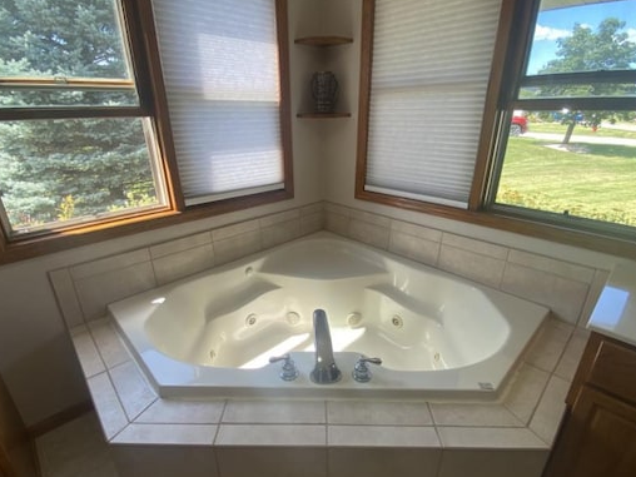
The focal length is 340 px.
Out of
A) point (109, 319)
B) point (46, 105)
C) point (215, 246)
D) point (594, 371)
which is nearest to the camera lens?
point (594, 371)

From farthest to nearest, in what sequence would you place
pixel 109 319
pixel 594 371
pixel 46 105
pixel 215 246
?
pixel 215 246
pixel 109 319
pixel 46 105
pixel 594 371

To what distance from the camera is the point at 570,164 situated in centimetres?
151

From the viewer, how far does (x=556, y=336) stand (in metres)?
1.51

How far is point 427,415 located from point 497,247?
996mm

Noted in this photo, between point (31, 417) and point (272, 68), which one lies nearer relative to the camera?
point (31, 417)

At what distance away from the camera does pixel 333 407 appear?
3.78 ft

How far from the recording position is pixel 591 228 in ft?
4.92

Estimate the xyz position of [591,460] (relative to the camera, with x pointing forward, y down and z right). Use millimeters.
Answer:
(1123, 736, 906)

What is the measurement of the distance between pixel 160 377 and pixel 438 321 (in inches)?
55.8

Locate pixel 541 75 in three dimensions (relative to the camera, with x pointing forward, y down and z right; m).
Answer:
(1.48, -0.70, 0.96)

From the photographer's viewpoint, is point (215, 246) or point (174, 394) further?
point (215, 246)

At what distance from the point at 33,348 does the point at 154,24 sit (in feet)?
5.13

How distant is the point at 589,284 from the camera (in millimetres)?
1494

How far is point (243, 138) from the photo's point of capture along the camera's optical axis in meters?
2.05

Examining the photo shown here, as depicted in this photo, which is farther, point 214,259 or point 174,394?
point 214,259

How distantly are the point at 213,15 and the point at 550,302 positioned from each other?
7.21ft

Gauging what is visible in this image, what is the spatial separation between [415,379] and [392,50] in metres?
1.75

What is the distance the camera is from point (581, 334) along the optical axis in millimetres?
1515

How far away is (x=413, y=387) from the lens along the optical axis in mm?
1177

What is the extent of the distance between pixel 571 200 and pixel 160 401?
1890mm

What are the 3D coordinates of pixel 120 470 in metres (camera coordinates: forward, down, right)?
(1.06, 0.74, -0.63)

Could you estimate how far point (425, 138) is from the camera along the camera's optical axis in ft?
6.43
